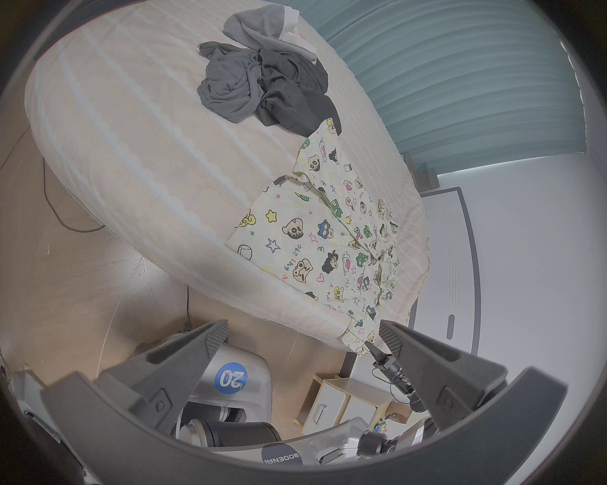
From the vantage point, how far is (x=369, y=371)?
3.046 ft

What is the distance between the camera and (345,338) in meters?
0.413

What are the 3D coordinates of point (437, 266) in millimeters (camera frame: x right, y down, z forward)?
(973, 173, 977)

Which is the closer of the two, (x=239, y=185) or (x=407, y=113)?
(x=239, y=185)

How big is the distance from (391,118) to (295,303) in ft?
5.874

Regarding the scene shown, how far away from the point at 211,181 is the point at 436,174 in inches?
81.13

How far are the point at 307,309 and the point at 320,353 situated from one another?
0.842 meters

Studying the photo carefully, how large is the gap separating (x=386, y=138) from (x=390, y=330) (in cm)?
130.0

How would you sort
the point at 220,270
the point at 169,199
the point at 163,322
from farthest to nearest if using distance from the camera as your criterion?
the point at 163,322 → the point at 220,270 → the point at 169,199

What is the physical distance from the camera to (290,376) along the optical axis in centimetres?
77.0

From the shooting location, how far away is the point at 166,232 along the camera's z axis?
0.181m

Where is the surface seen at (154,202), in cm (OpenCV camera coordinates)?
(-19.3, -5.3, 16.5)

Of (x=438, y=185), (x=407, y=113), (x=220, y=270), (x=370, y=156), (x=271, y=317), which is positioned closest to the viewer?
(x=220, y=270)

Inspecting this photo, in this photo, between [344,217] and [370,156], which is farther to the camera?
[370,156]

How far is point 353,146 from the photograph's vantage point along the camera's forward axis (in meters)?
0.550

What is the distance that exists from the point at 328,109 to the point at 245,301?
50.8 cm

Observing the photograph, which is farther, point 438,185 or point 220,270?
point 438,185

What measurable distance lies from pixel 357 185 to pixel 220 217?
0.439 m

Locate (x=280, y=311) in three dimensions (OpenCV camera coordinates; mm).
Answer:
(-44, 136, 311)

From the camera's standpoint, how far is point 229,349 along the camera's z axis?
388mm

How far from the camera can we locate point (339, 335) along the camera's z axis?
16.63 inches

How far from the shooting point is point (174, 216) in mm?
183

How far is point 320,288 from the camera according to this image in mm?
353
